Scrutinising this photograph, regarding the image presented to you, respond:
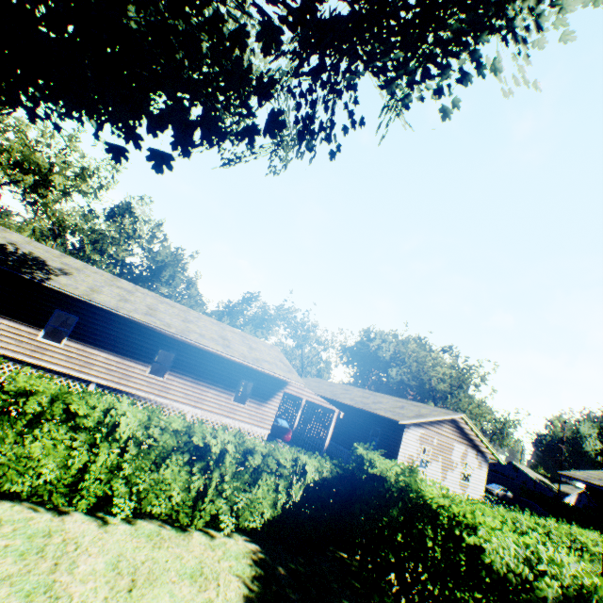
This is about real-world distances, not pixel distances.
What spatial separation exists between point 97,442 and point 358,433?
70.2ft

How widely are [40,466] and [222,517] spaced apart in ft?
13.3

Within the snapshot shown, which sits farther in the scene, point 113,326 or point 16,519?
point 113,326

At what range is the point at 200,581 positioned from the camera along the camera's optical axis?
5.70m

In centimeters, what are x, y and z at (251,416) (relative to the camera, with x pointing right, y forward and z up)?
(-311, 1858, -711)

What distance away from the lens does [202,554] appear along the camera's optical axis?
6.51 meters

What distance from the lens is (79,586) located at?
4.66 metres

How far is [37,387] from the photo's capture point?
5969mm

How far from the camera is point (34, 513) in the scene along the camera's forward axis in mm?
5840

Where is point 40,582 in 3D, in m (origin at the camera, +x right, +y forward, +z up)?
(-3.88, 4.48, -4.18)

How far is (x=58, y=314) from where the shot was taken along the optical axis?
22.5 meters

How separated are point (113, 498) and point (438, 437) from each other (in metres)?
22.2

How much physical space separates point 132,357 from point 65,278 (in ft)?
16.8

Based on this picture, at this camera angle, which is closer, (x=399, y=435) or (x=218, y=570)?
(x=218, y=570)

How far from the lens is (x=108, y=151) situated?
760cm

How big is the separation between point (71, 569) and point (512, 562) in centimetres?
677

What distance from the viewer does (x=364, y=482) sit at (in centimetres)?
966

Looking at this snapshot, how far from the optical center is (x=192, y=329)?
1795 cm

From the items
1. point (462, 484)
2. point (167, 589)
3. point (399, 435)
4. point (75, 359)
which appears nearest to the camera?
point (167, 589)

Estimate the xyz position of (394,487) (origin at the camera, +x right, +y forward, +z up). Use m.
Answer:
(2.17, 7.05, -4.35)

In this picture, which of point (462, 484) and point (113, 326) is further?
point (462, 484)

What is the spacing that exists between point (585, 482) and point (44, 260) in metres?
25.6

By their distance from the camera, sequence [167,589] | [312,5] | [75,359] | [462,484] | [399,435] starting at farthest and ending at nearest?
1. [462,484]
2. [399,435]
3. [75,359]
4. [312,5]
5. [167,589]
